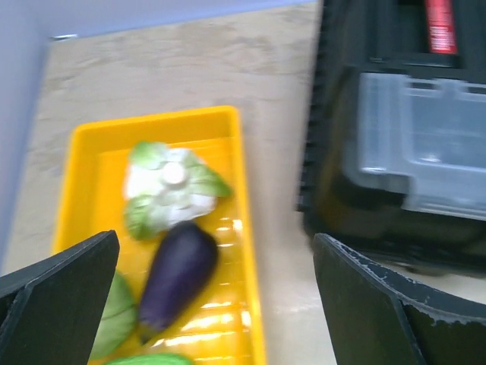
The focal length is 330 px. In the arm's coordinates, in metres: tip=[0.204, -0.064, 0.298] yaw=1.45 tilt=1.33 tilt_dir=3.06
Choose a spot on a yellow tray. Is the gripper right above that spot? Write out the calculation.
Yellow tray: at (214, 334)
Going straight down, the gripper lands at: (251, 306)
Gap right in the image ≈ -0.049 m
Gap up in the image ≈ -0.025 m
Image right, in the arm's axes = (cos(yaw), sin(yaw)) = (cos(1.45), sin(1.45)) = (0.121, 0.993)
Image up, in the arm's axes = (-sin(yaw), cos(yaw)) = (-0.993, 0.121)
Move = gap right × image right + gap up × image up = -0.049 × (0.121, 0.993) + (-0.025) × (-0.993, 0.121) = (0.019, -0.052) m
New position = tip + move = (0.204, -0.064) + (0.019, -0.052) = (0.223, -0.116) m
Length of the move = √(0.019² + (-0.052)²) = 0.055 m
Lined up (within 0.02 m)? 0.055 ≥ 0.02, so no
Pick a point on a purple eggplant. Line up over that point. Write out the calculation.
Purple eggplant: at (185, 258)
Going straight down, the gripper lands at: (251, 306)
Gap right in the image ≈ -0.073 m
Gap up in the image ≈ 0.050 m
Image right, in the arm's axes = (cos(yaw), sin(yaw)) = (cos(1.45), sin(1.45)) = (0.121, 0.993)
Image up, in the arm's axes = (-sin(yaw), cos(yaw)) = (-0.993, 0.121)
Move = gap right × image right + gap up × image up = -0.073 × (0.121, 0.993) + 0.050 × (-0.993, 0.121) = (-0.058, -0.066) m
New position = tip + move = (0.204, -0.064) + (-0.058, -0.066) = (0.146, -0.130) m
Length of the move = √((-0.058)² + (-0.066)²) = 0.088 m
Lined up already (within 0.02 m)? 0.088 ≥ 0.02, so no
